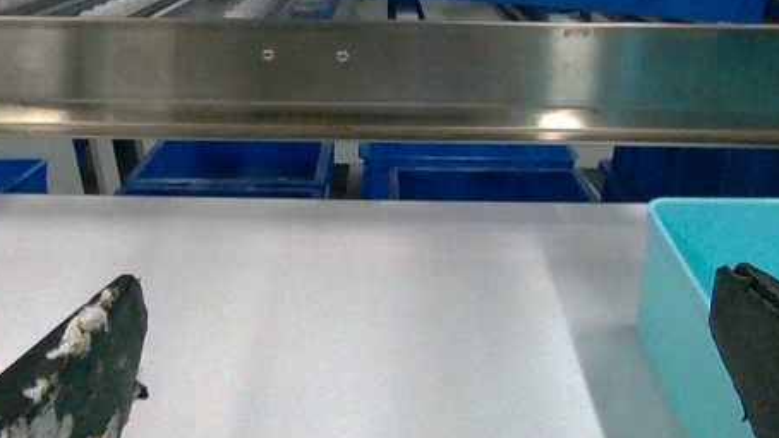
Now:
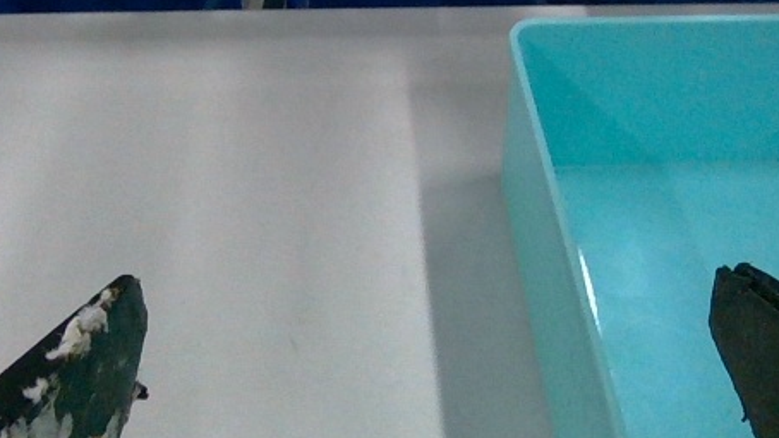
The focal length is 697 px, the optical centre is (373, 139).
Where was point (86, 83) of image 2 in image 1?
[281, 247]
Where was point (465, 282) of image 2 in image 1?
[626, 407]
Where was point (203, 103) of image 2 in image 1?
[379, 266]
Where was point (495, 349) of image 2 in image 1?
out of view
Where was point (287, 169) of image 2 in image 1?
[459, 317]
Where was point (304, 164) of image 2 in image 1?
[472, 314]
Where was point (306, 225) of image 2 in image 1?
[484, 360]
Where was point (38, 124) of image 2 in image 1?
[249, 276]
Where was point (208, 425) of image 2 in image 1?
out of view
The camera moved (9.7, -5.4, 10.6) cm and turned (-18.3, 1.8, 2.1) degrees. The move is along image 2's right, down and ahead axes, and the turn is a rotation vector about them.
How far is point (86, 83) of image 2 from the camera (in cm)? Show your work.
In image 1: (281, 247)
Lens distortion: small
With the camera's turn undone = (281, 247) rotated by (18.3, -1.8, -2.1) degrees = (258, 26)
Disparity in x = 258 − 86 = 172 px
Pixels from centre = 258 − 373 = -115 px
Depth = (focal length × move right − pixels from centre × move ahead) / disparity = (697 × 9.7 − (-115) × 10.6) / 172 = (6760.9 − (-1219)) / 172 = 7979.9 / 172 = 46.4 cm
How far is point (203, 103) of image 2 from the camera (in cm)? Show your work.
In image 1: (379, 266)
Lens distortion: small
With the camera's turn undone = (379, 266) rotated by (18.3, -1.8, -2.1) degrees = (357, 42)
Disparity in x = 357 − 203 = 154 px
Pixels from centre = 357 − 373 = -16 px
Depth = (focal length × move right − pixels from centre × move ahead) / disparity = (697 × 9.7 − (-16) × 10.6) / 154 = (6760.9 − (-169.6)) / 154 = 6930.5 / 154 = 45.0 cm
